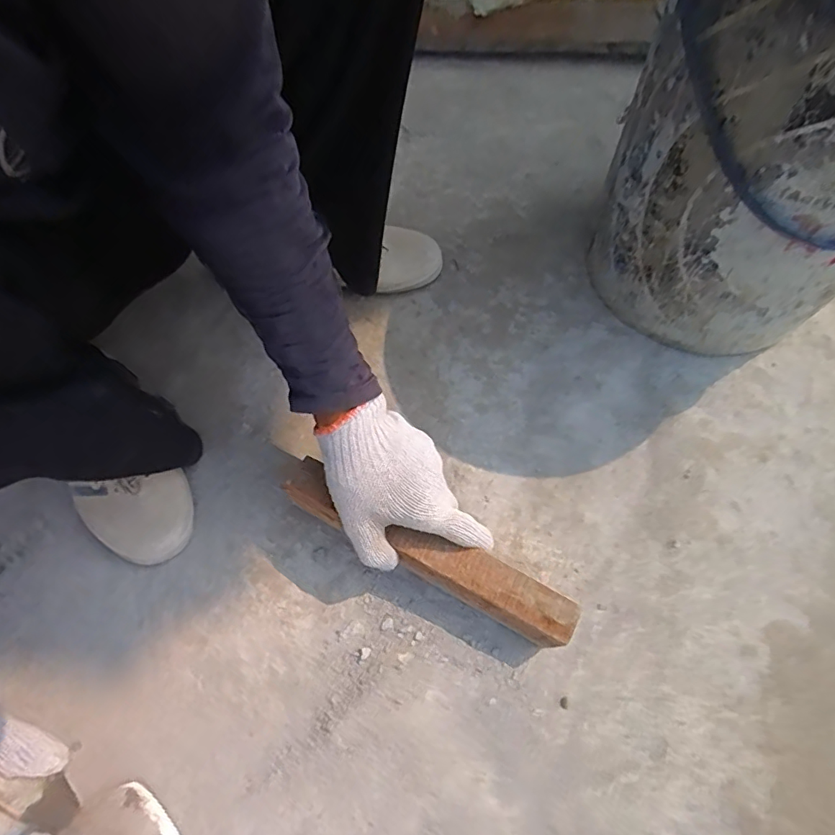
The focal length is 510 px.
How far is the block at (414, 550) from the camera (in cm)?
44.5
